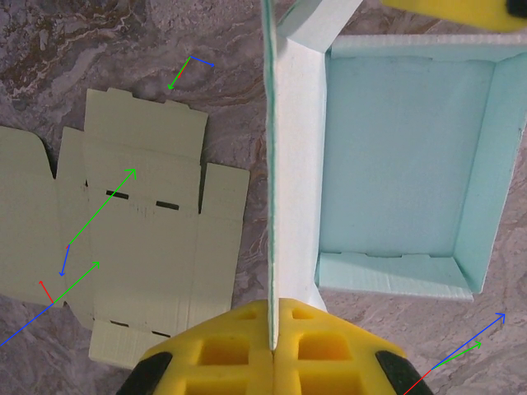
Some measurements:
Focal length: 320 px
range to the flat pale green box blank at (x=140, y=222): 280 mm
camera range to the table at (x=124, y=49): 243 mm
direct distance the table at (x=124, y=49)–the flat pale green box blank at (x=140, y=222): 139 mm
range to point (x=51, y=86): 269 mm
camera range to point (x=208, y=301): 302 mm
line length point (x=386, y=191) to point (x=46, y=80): 289 mm
